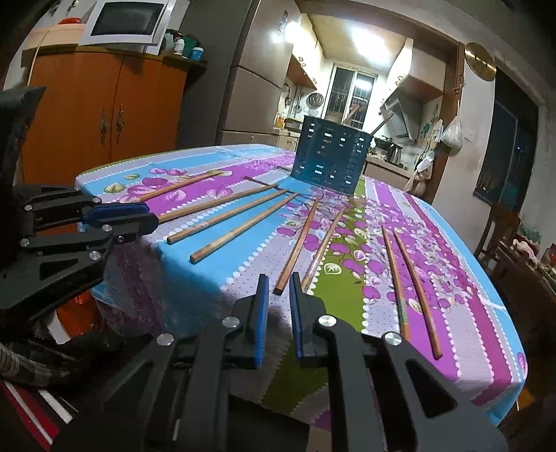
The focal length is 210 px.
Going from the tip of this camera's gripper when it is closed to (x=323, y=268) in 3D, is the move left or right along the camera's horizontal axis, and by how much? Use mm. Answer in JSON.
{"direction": "right", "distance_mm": 39}

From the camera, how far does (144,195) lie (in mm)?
226

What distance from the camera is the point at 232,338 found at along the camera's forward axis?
2.88 inches

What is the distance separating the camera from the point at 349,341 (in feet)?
0.217

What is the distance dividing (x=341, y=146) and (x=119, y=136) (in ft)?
2.824

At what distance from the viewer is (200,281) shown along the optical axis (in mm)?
146

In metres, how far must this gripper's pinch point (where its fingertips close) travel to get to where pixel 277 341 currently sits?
0.039

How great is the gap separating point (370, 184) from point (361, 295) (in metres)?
0.567

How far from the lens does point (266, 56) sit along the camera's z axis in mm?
928

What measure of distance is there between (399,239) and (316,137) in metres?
0.257

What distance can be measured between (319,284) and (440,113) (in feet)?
6.466

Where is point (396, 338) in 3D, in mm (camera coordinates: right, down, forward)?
(45, 42, 65)

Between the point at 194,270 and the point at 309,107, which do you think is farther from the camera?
the point at 309,107

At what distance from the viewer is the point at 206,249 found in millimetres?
169

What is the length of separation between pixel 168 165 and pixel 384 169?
1.725 meters

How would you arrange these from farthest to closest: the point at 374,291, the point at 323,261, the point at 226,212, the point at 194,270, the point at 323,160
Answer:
the point at 323,160
the point at 226,212
the point at 323,261
the point at 374,291
the point at 194,270

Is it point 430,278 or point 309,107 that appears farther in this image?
point 309,107

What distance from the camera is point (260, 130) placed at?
1269 mm

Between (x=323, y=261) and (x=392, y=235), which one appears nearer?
(x=323, y=261)

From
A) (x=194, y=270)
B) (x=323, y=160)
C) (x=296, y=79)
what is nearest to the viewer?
(x=194, y=270)

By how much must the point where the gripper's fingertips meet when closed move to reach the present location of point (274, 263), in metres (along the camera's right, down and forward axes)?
(-0.006, -0.008, 0.052)

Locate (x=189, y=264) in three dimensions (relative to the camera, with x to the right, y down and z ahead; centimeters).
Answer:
(-7.1, 2.7, 15.5)

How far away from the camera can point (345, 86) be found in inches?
117.81

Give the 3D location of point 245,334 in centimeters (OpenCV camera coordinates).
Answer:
(-1.4, 4.1, 7.6)

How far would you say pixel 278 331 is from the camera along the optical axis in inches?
5.09

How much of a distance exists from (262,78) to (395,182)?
1.345 metres

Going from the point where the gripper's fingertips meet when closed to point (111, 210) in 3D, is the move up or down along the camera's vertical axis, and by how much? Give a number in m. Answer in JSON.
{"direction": "up", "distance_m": 0.051}
